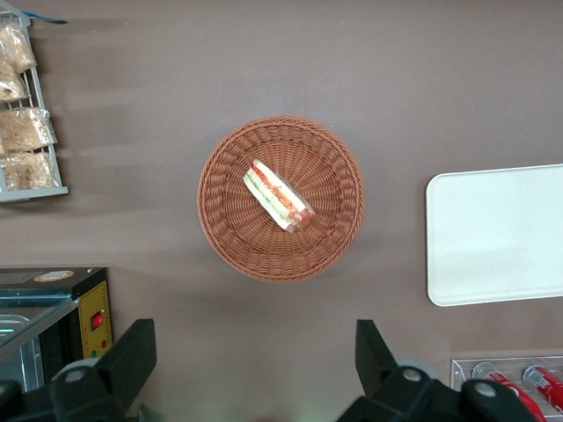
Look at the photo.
Input: Report the depth value at pixel [475, 187]. I need it in centimetres.
Output: 61.8 cm
Input: Please tell me the depth of pixel [110, 156] as seen from the camera. I need it in centimetres.
Output: 60.3 cm
Input: Tell me the distance from the camera to pixel [52, 223]. I need it in centimetres.
Output: 62.0 cm
Input: Tell me how much more distant pixel [135, 258] is than pixel [76, 323]. I need it in centimetres.
Output: 8.7 cm
Input: How far away does pixel [232, 157] sit from the point where this was shot? I need it in centimetres.
Output: 57.6 cm
Input: how far away is pixel [52, 223] from pixel [110, 156]
I need it in centimetres.
Output: 16.8 cm
